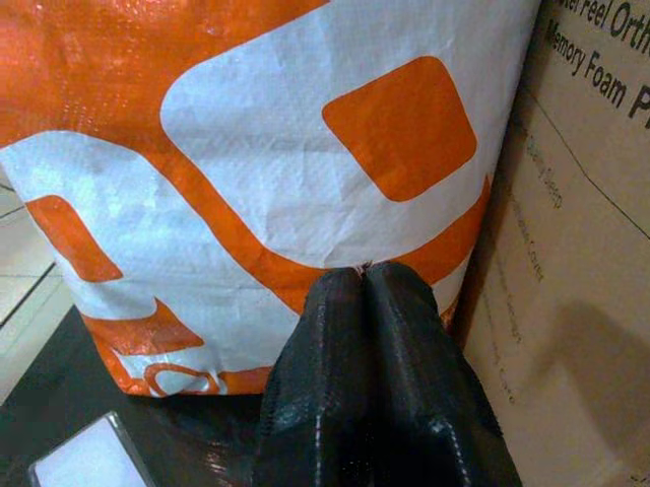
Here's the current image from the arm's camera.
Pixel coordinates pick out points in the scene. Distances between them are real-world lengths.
How far is the point at column 609, row 260 to the point at column 562, row 40? A rough figure will do.

Around 9 cm

Checking: how far is the point at column 562, row 40 from my camera right now? A rough figure will do.

Around 17 cm

Range to the point at column 609, row 260? A rough figure will do.

Around 13 cm

Looking at this photo, what's the depth of the point at column 142, row 105? A rough figure will do.

Around 18 cm

